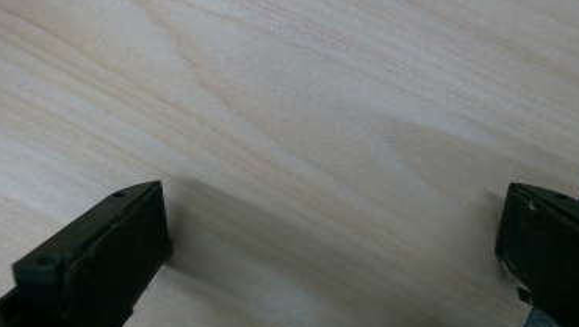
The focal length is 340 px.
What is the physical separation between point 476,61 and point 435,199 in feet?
0.142

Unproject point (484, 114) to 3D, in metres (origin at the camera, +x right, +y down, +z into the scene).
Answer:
(0.058, -0.015, 0.100)

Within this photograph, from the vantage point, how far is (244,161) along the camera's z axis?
0.102 m

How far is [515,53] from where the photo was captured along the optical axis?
0.100m

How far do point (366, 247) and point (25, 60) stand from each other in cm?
11.7

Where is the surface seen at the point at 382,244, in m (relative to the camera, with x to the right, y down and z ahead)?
(0.027, 0.024, 0.098)

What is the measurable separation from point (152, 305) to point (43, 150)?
0.057 meters

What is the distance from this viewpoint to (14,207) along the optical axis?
0.341ft

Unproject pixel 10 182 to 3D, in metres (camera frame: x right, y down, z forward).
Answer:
(-0.084, 0.006, 0.104)

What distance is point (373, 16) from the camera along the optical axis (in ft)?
0.335

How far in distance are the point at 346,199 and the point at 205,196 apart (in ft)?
0.136

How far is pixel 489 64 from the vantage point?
3.94 inches

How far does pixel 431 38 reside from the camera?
101 millimetres

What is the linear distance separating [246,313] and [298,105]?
63 mm

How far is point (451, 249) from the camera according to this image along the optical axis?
0.099 m

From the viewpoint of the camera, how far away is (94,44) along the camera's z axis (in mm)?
105

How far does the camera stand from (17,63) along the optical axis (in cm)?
10.5

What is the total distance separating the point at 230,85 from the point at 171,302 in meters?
0.066
